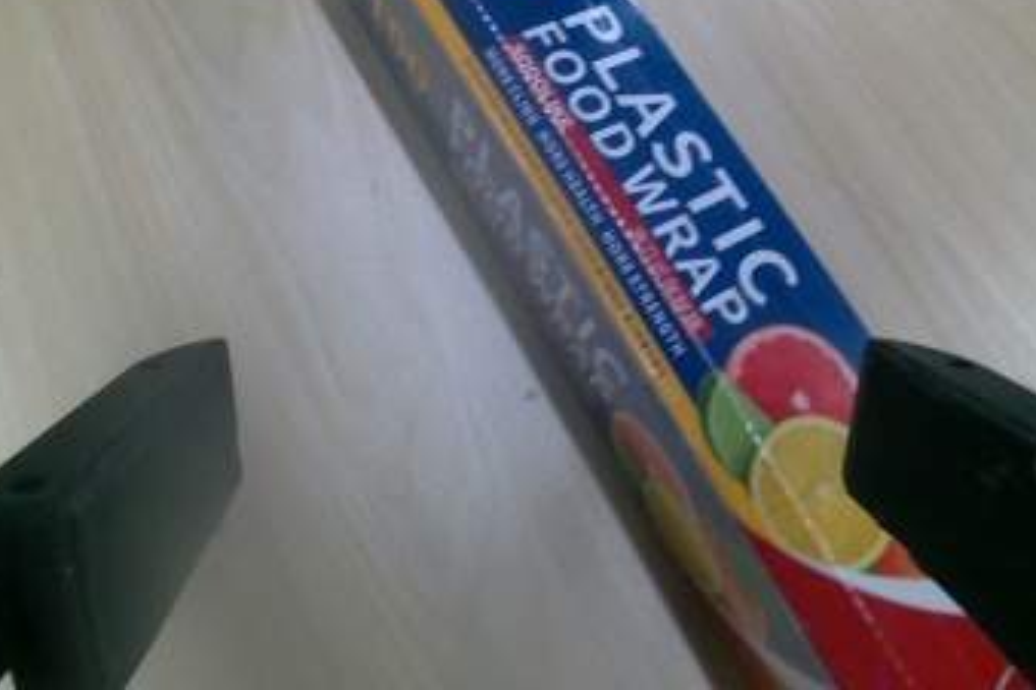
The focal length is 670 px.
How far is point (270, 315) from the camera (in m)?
0.191
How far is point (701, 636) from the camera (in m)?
0.175
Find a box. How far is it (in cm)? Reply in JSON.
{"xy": [701, 328], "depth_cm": 14.2}
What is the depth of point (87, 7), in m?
0.216
